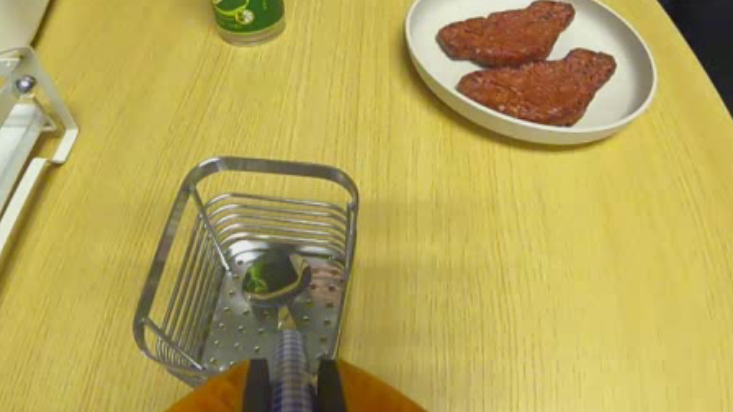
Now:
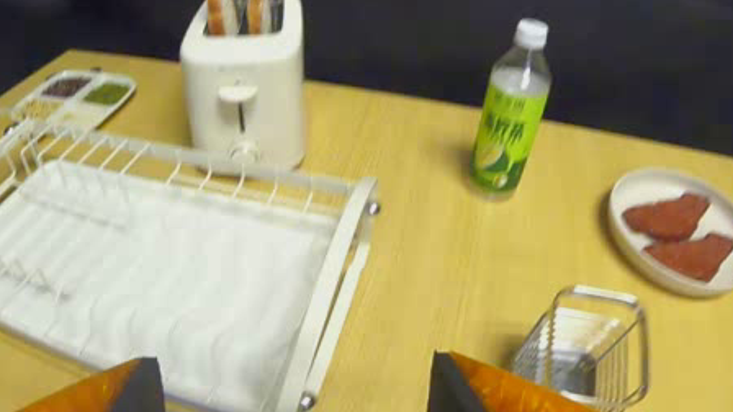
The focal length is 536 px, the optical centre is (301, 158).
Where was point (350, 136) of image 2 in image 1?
[101, 7]
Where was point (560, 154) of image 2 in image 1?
out of view
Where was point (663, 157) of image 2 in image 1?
out of view
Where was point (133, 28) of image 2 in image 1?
out of view
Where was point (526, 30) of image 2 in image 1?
out of view
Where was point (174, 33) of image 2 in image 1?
out of view
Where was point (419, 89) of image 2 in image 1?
out of view
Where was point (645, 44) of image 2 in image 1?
out of view
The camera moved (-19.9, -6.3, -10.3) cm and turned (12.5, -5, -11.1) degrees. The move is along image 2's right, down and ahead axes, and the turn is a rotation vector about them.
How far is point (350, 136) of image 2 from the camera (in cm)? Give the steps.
In image 1: (101, 7)
Lens distortion: too large to triangulate
Estimated depth ≈ 65.6 cm
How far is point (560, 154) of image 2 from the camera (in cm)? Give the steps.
In image 1: out of view, so can't triangulate
Estimated depth ≈ 62.0 cm
